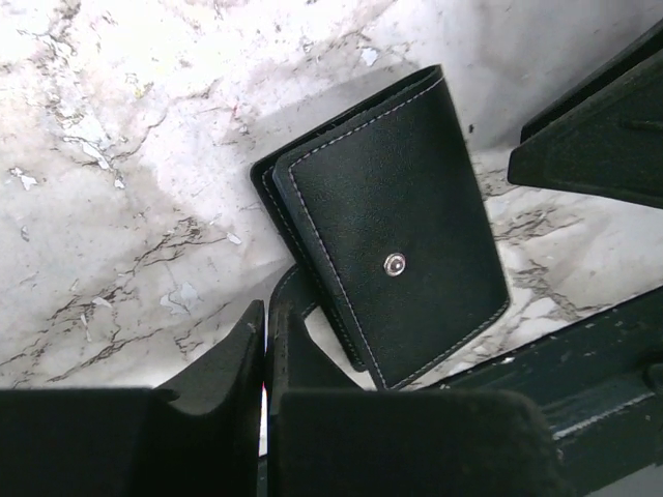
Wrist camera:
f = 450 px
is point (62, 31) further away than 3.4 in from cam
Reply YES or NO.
YES.
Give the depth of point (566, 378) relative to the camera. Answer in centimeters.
24.9 cm.
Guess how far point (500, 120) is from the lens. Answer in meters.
0.187 m.
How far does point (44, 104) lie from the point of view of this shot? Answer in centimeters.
13.6 cm.
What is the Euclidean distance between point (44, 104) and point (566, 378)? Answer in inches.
10.7 in.
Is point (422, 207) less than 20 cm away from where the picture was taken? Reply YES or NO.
YES.
